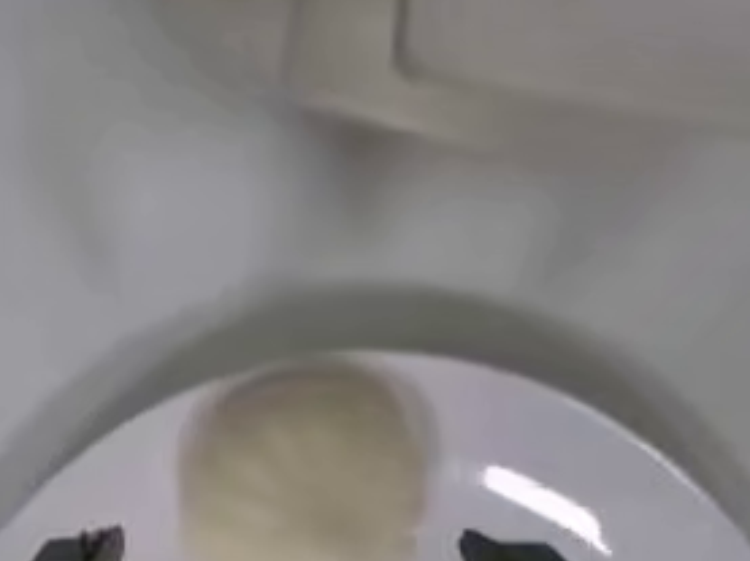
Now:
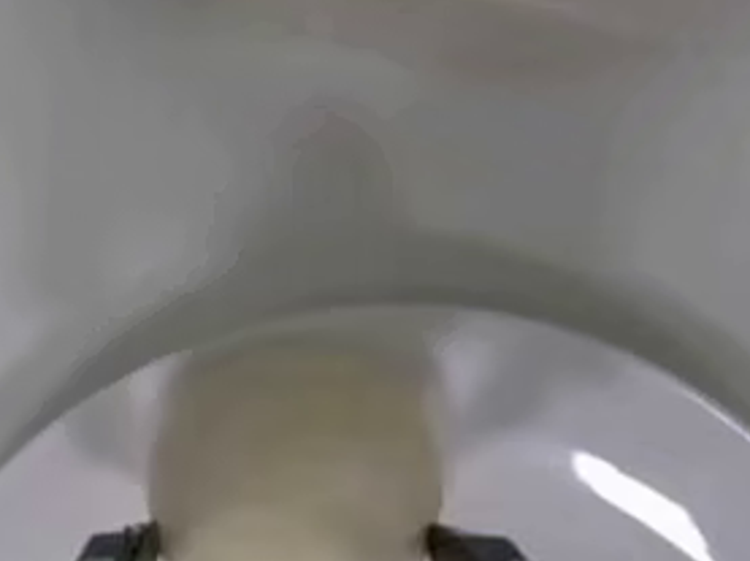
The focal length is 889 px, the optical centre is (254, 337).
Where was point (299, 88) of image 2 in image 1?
[318, 157]
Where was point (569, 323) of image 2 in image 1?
[536, 369]
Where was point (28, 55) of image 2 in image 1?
[92, 118]
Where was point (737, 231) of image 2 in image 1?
[685, 298]
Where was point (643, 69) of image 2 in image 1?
[612, 155]
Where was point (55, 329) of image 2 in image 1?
[103, 350]
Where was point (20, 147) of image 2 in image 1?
[82, 196]
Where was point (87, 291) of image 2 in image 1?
[132, 320]
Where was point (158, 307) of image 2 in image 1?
[190, 336]
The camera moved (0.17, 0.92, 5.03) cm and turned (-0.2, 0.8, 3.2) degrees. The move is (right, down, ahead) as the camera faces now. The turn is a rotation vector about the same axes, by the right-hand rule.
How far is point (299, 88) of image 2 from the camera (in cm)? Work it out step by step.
In image 1: (318, 157)
Lens distortion: small
With the camera's turn undone = (318, 157) rotated by (0.2, -0.8, -3.2) degrees = (295, 151)
Disparity in y = 151 − 88 = 63 px
Pixels from centre = 151 − 337 = -186 px
Depth = (focal length × move down − pixels from centre × move ahead) ÷ disparity = (889 × 0.92 − (-186) × 5.03) ÷ 63 = (817.88 − (-935.58)) ÷ 63 = 1753.46 ÷ 63 = 27.8 cm
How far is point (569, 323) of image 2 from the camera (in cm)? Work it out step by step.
In image 1: (536, 369)
Lens distortion: small
With the camera's turn undone = (536, 369) rotated by (0.2, -0.8, -3.2) degrees = (524, 350)
Disparity in x = 524 − 569 = -45 px
Pixels from centre = 524 − 254 = 270 px
Depth = (focal length × move right − pixels from centre × move ahead) ÷ disparity = (889 × 0.17 − 270 × 5.03) ÷ (-45) = (151.13 − 1358.1) ÷ (-45) = -1206.97 ÷ (-45) = 26.8 cm
